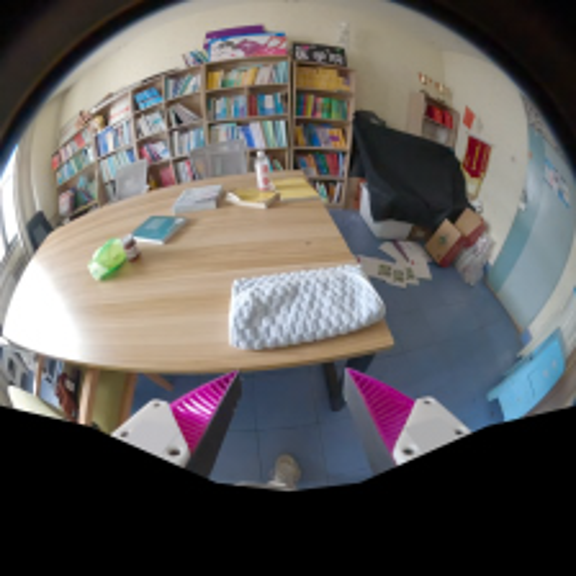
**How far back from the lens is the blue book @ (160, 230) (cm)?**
about 78.7 cm

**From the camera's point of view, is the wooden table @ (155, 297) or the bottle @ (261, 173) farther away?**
the bottle

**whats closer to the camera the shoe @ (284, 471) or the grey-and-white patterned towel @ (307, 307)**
the grey-and-white patterned towel

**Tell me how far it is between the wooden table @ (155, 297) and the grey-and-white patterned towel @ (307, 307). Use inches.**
about 16.9 in

